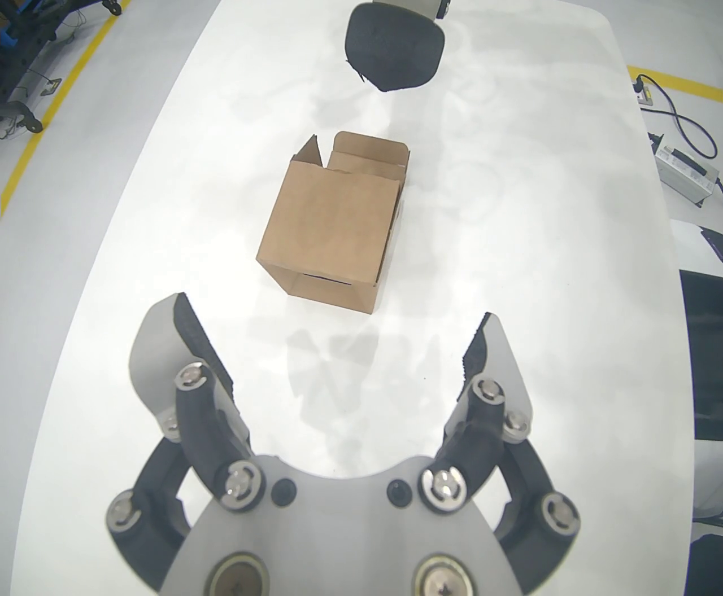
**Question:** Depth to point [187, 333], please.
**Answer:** 8.9 centimeters

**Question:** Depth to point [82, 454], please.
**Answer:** 22.3 centimeters

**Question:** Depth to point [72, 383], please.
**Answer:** 24.1 centimeters

